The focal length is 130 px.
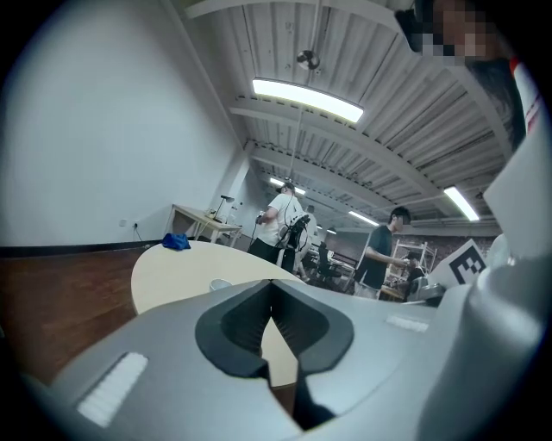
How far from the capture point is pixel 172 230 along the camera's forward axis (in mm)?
1858

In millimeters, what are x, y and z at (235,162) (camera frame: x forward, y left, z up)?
(2958, 888, 1351)

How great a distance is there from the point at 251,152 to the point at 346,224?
445.9 centimetres

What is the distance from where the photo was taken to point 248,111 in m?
1.74

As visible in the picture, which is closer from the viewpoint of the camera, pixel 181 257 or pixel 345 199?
pixel 181 257

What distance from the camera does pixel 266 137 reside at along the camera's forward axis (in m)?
2.77

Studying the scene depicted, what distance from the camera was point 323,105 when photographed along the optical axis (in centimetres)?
98.6

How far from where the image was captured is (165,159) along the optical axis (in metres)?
1.32

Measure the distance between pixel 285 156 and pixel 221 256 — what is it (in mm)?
3070

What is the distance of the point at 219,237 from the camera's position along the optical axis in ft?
10.35

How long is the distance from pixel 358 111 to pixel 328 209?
4296 millimetres

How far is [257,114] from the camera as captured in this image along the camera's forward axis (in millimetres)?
1745

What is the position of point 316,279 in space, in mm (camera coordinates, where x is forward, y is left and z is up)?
(3287, -1201, -1709)

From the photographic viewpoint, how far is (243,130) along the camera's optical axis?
263.7 cm

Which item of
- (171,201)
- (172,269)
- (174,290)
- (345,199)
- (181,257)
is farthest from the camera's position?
(345,199)

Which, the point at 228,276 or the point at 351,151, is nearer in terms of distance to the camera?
the point at 228,276

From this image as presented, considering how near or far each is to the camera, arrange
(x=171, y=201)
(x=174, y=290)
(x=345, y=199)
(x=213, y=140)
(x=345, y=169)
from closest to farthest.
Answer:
1. (x=174, y=290)
2. (x=171, y=201)
3. (x=213, y=140)
4. (x=345, y=169)
5. (x=345, y=199)

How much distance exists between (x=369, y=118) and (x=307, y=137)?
47.19 inches

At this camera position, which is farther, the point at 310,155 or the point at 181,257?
the point at 310,155

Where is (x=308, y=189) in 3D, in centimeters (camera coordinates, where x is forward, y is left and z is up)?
(470.3, -133.9, 107.9)

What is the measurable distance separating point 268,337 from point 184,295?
0.27 meters

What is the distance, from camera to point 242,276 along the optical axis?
61.5cm

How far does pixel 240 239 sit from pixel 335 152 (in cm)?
413.1
